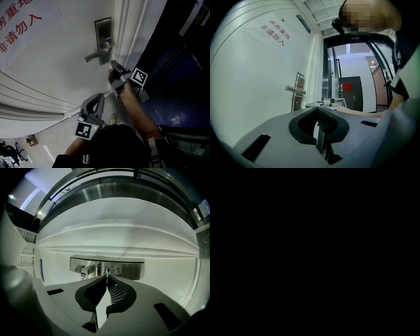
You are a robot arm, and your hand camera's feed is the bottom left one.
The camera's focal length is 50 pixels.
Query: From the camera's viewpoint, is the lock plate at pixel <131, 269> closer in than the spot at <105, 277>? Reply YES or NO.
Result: NO.
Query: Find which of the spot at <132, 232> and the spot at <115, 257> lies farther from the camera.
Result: The spot at <115, 257>.
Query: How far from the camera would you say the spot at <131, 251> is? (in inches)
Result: 5.6 inches.
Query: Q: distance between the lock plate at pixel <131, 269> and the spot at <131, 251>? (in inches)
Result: 2.6 inches.
